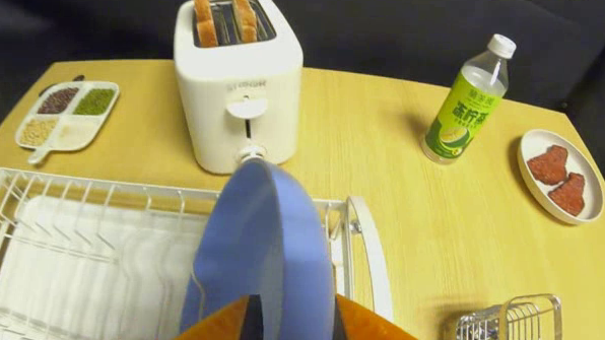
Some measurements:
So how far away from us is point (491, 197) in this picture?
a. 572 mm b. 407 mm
b. 407 mm
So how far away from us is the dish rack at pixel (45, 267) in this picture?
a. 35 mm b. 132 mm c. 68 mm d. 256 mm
d. 256 mm
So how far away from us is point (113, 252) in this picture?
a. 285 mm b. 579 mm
a. 285 mm
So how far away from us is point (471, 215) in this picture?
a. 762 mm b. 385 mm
b. 385 mm
